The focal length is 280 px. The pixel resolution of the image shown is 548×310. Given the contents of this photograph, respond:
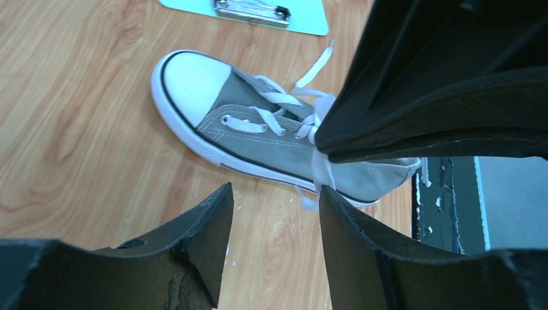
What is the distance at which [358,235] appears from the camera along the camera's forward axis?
0.08 m

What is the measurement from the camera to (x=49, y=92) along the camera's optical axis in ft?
0.74

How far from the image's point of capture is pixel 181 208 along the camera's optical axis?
237mm

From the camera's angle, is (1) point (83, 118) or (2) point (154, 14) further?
(2) point (154, 14)

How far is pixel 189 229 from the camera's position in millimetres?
86

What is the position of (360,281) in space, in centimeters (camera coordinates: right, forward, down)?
(2.2, 7.6, 3.4)

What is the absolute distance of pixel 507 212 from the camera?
417 millimetres

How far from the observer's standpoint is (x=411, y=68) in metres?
0.10

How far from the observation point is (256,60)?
0.32 meters

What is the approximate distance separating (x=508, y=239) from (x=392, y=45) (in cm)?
43.6

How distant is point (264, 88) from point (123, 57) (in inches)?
5.47

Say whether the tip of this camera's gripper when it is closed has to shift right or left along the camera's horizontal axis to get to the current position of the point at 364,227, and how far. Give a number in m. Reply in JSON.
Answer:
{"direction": "right", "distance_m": 0.029}

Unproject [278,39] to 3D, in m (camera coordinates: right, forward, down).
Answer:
(-0.001, 0.347, -0.147)

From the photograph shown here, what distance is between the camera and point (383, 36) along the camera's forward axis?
110mm

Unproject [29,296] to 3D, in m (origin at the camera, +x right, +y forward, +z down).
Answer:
(-0.027, 0.031, 0.015)

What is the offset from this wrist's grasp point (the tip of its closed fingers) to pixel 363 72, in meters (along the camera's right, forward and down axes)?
(0.037, -0.031, -0.054)

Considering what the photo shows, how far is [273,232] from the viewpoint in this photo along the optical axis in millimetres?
263

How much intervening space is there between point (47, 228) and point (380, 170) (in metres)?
0.27

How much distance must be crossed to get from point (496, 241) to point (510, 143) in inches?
15.96

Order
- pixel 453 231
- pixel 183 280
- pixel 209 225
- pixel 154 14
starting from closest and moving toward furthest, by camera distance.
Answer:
pixel 183 280 < pixel 209 225 < pixel 154 14 < pixel 453 231

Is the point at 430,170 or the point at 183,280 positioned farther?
the point at 430,170

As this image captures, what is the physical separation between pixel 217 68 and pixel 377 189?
0.620 feet

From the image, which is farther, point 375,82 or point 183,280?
point 375,82

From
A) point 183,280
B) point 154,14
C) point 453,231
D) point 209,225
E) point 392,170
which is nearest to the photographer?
point 183,280

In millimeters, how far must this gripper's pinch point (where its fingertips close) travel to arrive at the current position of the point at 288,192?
135

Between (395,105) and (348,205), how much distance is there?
0.144 ft

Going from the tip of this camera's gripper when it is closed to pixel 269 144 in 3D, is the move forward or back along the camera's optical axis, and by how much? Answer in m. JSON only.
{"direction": "forward", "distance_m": 0.101}
